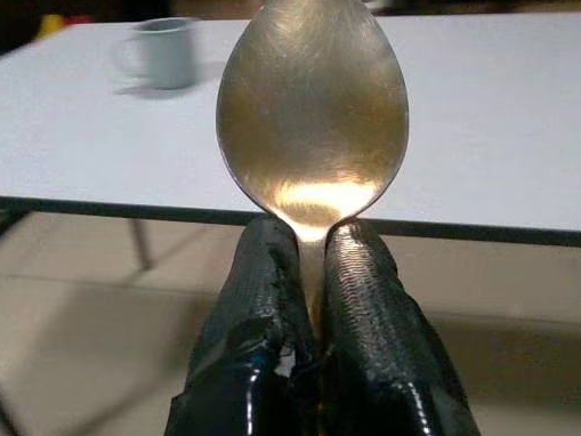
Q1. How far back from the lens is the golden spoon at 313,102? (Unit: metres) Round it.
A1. 0.11 metres

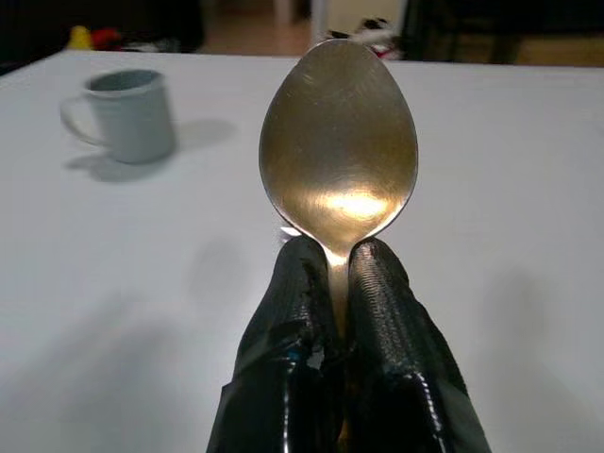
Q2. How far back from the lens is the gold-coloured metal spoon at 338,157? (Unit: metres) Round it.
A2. 0.11 metres

